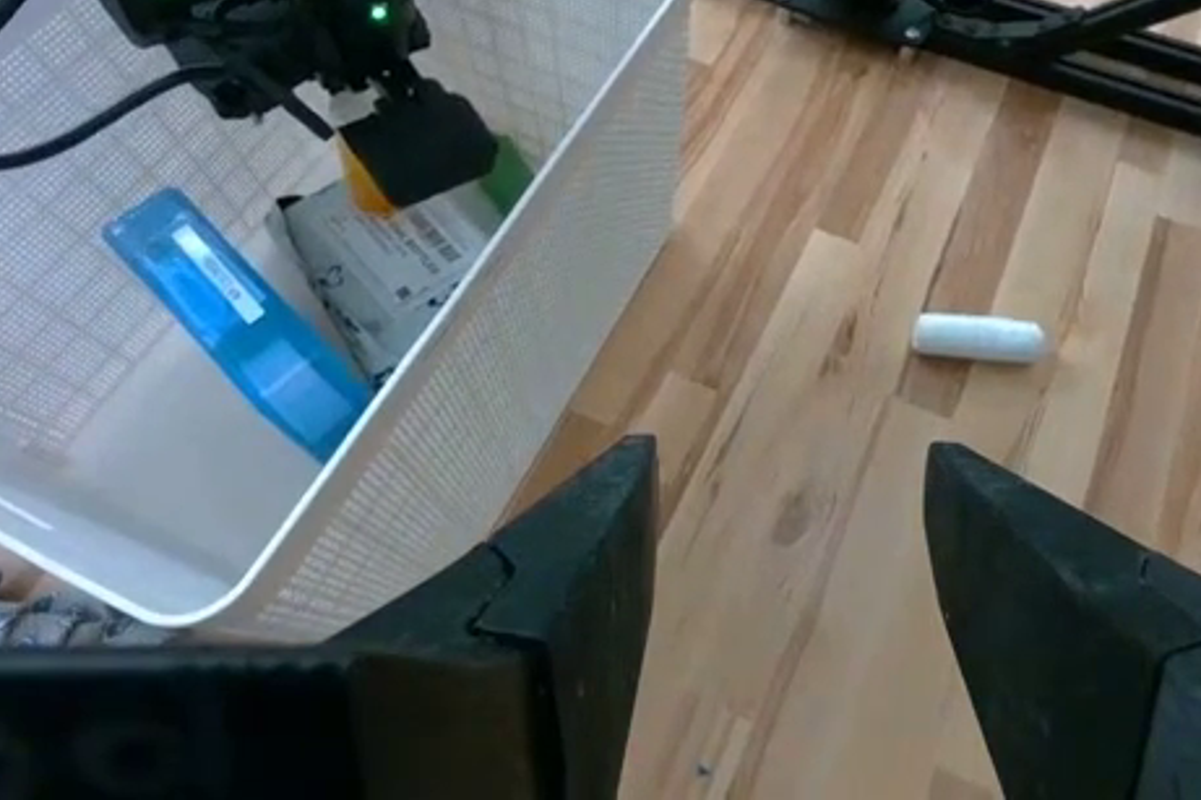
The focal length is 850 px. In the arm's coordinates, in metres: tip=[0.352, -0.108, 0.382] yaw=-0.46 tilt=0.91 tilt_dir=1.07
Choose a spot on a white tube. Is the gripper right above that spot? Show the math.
White tube: pixel (978, 337)
Where the gripper would land: (713, 769)
Error right in the image: about 0.165 m
Error up in the image: about 0.241 m
Image right, in the arm's axes = (cos(yaw), sin(yaw)) = (cos(-0.46), sin(-0.46)) = (0.896, -0.444)
Image up, in the arm's axes = (-sin(yaw), cos(yaw)) = (0.444, 0.896)
Move = error right * image right + error up * image up = 0.165 * (0.896, -0.444) + 0.241 * (0.444, 0.896) = (0.255, 0.143) m
Target = tip + move = (0.352, -0.108) + (0.255, 0.143) = (0.607, 0.035) m
Distance to move = sqrt(0.255^2 + 0.143^2) = 0.292 m
Lined up (within 0.02 m)? 0.292 >= 0.02, so no
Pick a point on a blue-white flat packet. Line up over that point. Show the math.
Blue-white flat packet: pixel (230, 319)
Where the gripper would land: (713, 769)
Error right in the image: about -0.232 m
Error up in the image: about 0.175 m
Image right, in the arm's axes = (cos(yaw), sin(yaw)) = (cos(-0.46), sin(-0.46)) = (0.896, -0.444)
Image up, in the arm's axes = (-sin(yaw), cos(yaw)) = (0.444, 0.896)
Move = error right * image right + error up * image up = -0.232 * (0.896, -0.444) + 0.175 * (0.444, 0.896) = (-0.130, 0.260) m
Target = tip + move = (0.352, -0.108) + (-0.130, 0.260) = (0.222, 0.152) m
Distance to move = sqrt((-0.130)^2 + 0.260^2) = 0.291 m
Lined up before moving (within 0.02 m)? 0.291 >= 0.02, so no
